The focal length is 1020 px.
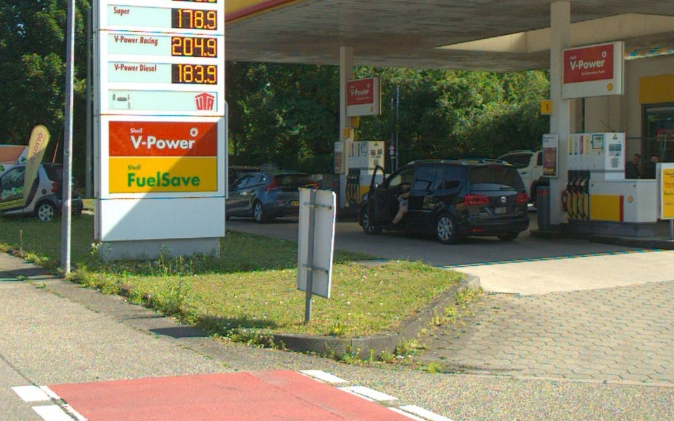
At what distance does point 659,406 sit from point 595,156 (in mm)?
14023

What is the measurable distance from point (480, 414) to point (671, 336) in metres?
4.67

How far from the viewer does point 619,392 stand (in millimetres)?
8174

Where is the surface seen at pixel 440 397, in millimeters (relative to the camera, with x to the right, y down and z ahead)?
(759, 1321, 7733)

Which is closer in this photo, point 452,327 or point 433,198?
point 452,327

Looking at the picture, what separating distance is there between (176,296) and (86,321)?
1.05 metres

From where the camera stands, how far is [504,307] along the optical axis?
1259cm

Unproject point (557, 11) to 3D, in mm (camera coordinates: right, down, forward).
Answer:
(4668, -4057, 22200)

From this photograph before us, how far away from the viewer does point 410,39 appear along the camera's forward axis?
28.5m

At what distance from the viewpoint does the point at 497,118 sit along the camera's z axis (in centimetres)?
4219

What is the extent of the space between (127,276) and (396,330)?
5104mm

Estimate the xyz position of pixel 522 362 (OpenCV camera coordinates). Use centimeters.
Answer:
(171, 135, 976)

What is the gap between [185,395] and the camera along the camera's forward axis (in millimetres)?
7110

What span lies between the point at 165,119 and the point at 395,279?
4.39m

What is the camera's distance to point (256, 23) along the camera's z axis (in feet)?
80.5

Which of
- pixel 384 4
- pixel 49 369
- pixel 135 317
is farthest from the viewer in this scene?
pixel 384 4

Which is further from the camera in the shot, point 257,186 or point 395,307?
point 257,186

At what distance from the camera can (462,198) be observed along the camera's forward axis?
20.6 m

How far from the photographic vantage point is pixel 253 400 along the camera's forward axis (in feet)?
23.2

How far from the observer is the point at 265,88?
160 feet

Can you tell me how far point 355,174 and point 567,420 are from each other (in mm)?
22185

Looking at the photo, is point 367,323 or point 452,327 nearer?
point 367,323

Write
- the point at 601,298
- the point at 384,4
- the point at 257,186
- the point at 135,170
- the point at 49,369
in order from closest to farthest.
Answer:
the point at 49,369, the point at 601,298, the point at 135,170, the point at 384,4, the point at 257,186
